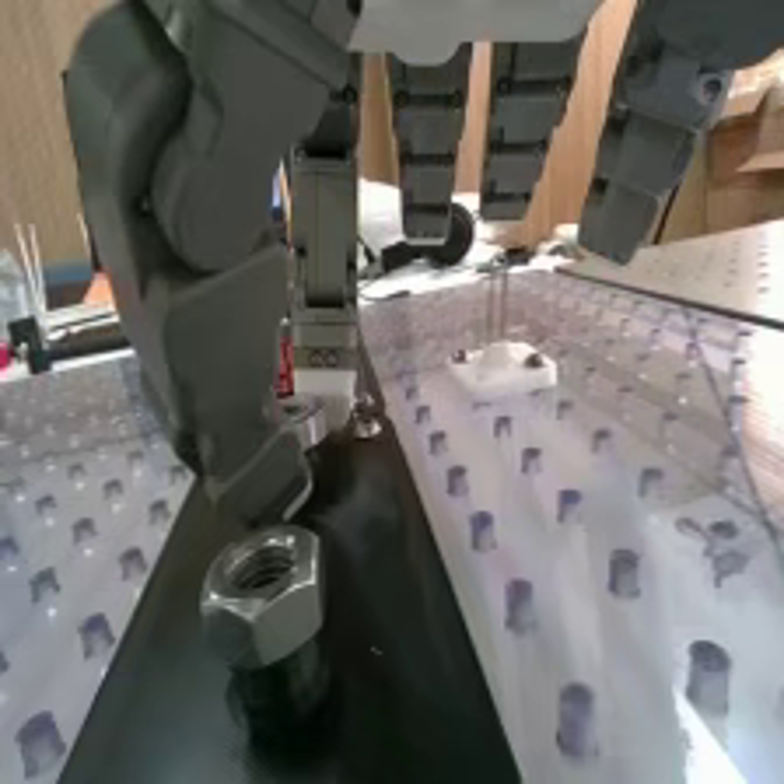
the steel nut depth (from camera)	0.073m
width (the steel nut)	0.018m
